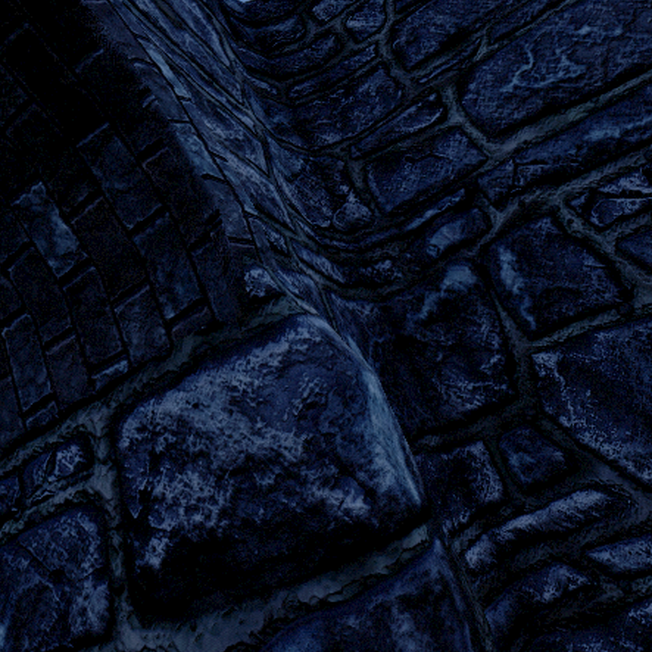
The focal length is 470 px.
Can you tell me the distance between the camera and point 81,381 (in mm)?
1585

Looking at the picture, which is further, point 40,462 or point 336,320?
point 336,320

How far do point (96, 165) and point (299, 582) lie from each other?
134cm

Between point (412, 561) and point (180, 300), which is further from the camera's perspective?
point (180, 300)

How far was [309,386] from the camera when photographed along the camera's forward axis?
1.26 m

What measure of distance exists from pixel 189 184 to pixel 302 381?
703 mm

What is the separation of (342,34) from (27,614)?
3692 mm

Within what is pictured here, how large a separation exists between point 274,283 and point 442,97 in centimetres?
219

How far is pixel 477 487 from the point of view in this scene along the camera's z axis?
2456 mm

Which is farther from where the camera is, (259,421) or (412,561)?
(259,421)

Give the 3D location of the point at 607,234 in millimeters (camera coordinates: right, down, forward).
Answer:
(1464, -484, 2427)

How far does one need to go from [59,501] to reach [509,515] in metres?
1.96

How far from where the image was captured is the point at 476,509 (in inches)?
95.0

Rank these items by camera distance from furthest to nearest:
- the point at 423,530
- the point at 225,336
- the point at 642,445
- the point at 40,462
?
the point at 642,445 > the point at 40,462 > the point at 225,336 > the point at 423,530

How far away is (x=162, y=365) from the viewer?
4.77 feet

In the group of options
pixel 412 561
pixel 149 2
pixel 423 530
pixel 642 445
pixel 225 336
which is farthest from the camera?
pixel 642 445

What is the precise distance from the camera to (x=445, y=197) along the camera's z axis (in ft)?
9.25

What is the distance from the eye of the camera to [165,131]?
1.40 m

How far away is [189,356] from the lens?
142cm

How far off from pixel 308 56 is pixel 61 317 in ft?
9.25

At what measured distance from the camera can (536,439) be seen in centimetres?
246

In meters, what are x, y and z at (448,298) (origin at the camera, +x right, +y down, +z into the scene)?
(0.71, -0.17, 2.73)

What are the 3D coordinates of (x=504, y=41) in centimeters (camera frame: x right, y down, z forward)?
(112, -179, 279)
